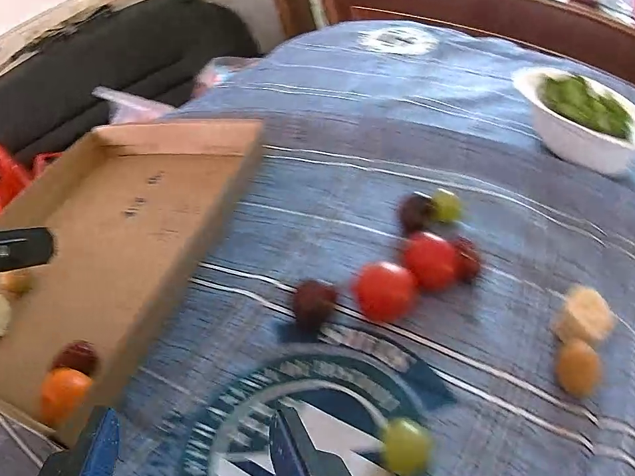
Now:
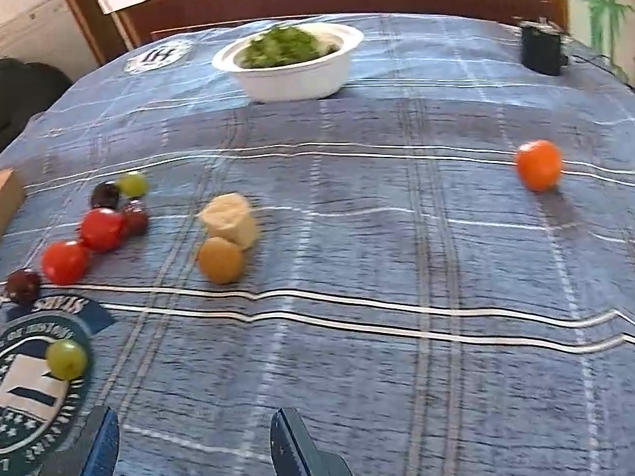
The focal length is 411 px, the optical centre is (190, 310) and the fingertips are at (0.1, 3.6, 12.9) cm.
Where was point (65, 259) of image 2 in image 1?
[388, 289]
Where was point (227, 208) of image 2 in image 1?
[591, 307]
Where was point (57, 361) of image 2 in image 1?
[400, 449]
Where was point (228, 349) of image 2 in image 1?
out of view
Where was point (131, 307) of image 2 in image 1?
[473, 388]
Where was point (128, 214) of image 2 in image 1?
[463, 254]
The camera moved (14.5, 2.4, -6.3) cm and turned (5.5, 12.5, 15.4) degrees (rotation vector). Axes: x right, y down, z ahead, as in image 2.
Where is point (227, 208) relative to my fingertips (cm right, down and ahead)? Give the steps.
Same point in image 1: (591, 307)
Lens distortion: too large to triangulate
Depth by eye ≈ 24.1 cm
Right of the camera ≈ 2.2 cm
Down from the camera ≈ -6.2 cm
Offset = (right, down, depth) - fingertips = (2.2, -6.2, 24.1) - (0.1, 3.6, 12.9) = (2.1, -9.8, 11.2) cm
Between the fingers? no
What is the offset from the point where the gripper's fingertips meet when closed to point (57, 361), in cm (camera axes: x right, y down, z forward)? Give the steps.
Same point in image 1: (400, 449)
Lens distortion: too large to triangulate
Depth by eye ≈ 22.2 cm
Right of the camera ≈ -7.5 cm
Down from the camera ≈ 2.9 cm
Offset = (right, down, depth) - fingertips = (-7.5, 2.9, 22.2) - (0.1, 3.6, 12.9) = (-7.6, -0.7, 9.3) cm
Between the fingers? no
